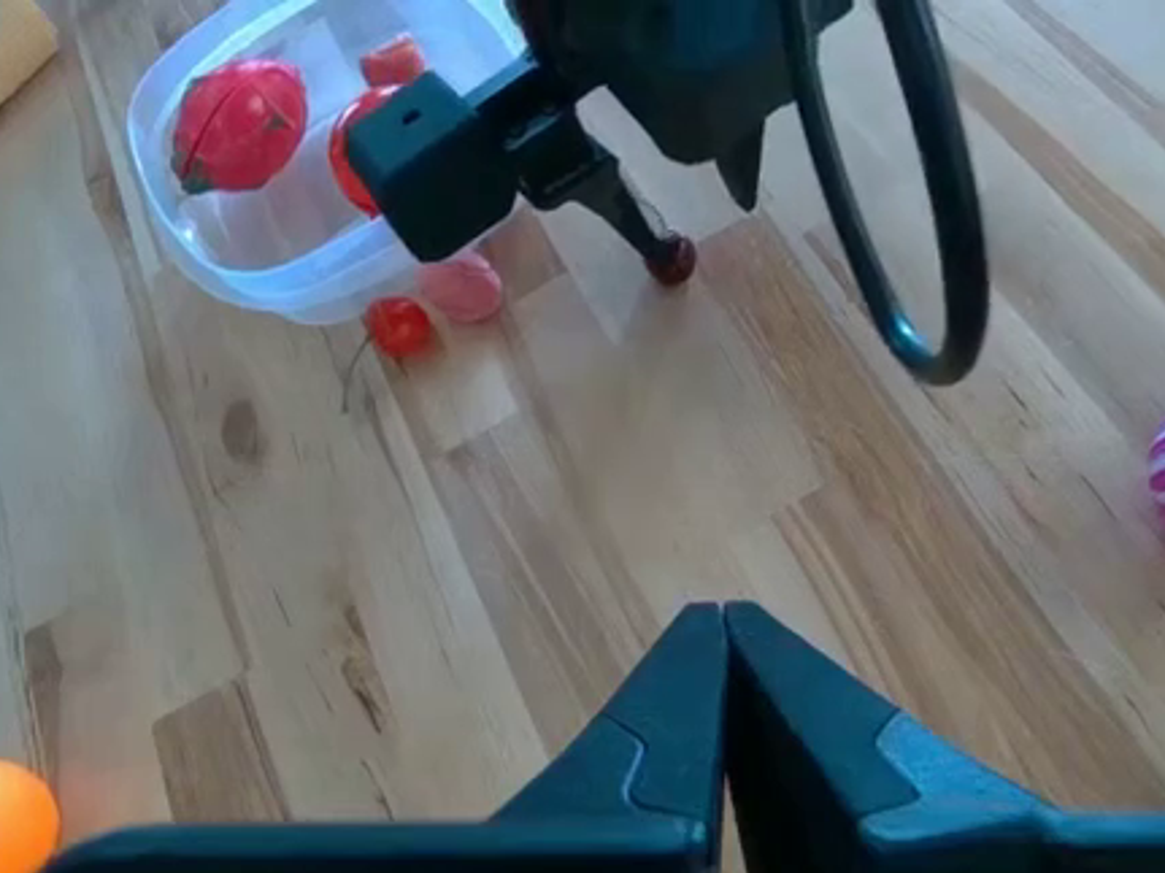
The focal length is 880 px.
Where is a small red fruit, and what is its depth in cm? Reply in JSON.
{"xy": [398, 322], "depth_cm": 36.7}
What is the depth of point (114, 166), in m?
0.458
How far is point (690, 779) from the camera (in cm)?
6.4
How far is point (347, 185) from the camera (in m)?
0.386
